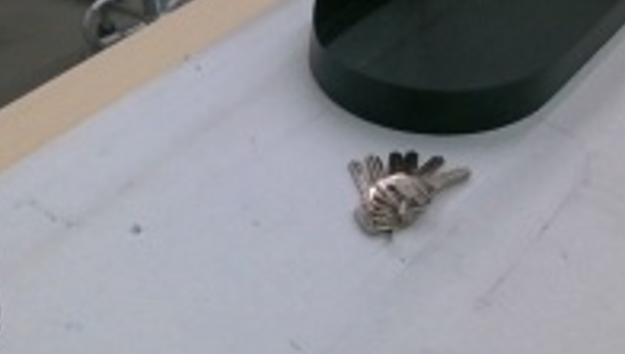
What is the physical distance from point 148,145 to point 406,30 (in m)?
0.188

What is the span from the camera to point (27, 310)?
0.303 meters

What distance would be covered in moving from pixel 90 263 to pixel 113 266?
0.011 m

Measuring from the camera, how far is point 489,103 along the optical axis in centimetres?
37.0

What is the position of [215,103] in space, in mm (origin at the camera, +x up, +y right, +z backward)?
(44, -59, -411)

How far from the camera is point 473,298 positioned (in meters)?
0.306

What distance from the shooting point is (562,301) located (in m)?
0.303

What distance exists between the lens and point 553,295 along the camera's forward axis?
30.6 cm

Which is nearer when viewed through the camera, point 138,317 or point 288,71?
point 138,317

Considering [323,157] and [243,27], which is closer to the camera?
[323,157]

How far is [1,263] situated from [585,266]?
0.270 metres

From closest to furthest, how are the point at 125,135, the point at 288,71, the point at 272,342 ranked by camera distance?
the point at 272,342 < the point at 125,135 < the point at 288,71

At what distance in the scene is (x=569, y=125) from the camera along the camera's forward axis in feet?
1.268

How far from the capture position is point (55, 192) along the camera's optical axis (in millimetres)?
358

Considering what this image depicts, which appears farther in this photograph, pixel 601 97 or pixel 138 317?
pixel 601 97

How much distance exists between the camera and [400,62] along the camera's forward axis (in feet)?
1.422

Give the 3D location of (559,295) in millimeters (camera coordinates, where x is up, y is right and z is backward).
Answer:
(-50, 104, -306)

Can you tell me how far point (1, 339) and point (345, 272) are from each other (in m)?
0.155

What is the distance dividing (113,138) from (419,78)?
185 millimetres

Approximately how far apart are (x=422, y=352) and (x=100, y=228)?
0.544 ft

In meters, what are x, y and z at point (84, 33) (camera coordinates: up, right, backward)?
(0.371, -0.590, -1.731)

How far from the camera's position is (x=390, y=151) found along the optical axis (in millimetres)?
375

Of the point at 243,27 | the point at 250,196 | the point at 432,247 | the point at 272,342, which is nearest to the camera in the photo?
the point at 272,342
